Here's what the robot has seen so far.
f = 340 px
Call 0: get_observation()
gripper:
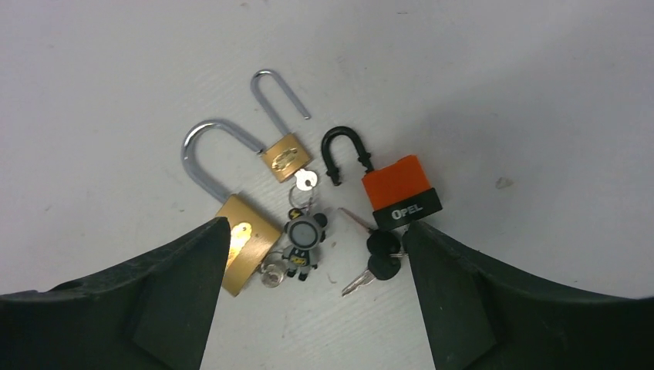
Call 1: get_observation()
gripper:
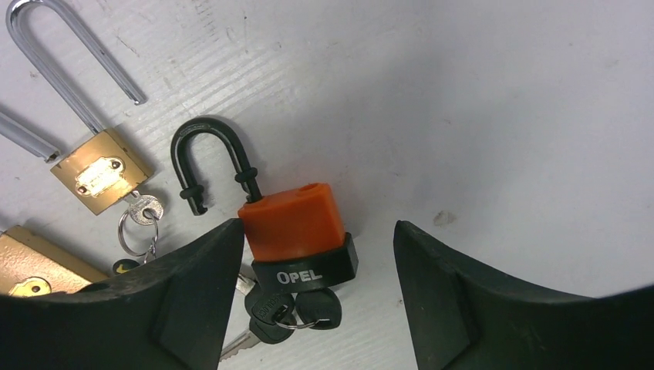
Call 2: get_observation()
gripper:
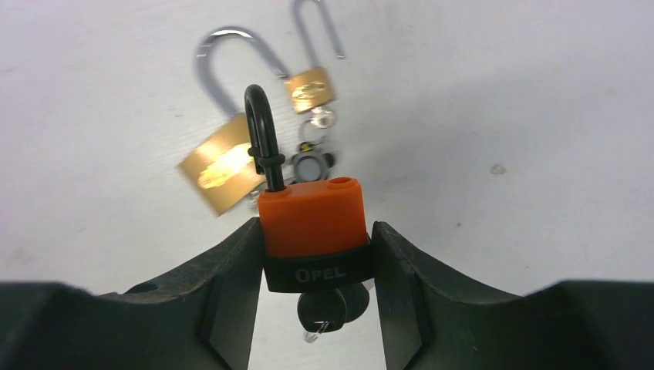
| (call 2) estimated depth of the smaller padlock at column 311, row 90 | 0.25 m |
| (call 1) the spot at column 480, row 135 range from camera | 0.16 m |
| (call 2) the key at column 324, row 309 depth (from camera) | 0.15 m |
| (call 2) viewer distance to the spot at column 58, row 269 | 0.28 m |
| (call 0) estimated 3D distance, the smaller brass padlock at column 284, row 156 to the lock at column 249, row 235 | 0.07 m |
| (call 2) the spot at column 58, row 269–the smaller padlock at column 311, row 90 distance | 0.26 m |
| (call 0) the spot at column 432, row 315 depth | 0.12 m |
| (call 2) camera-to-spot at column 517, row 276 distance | 0.27 m |
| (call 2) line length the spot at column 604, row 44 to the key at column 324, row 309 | 0.28 m |
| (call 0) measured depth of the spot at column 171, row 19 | 0.27 m |
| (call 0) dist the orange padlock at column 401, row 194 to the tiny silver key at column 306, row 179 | 0.07 m |
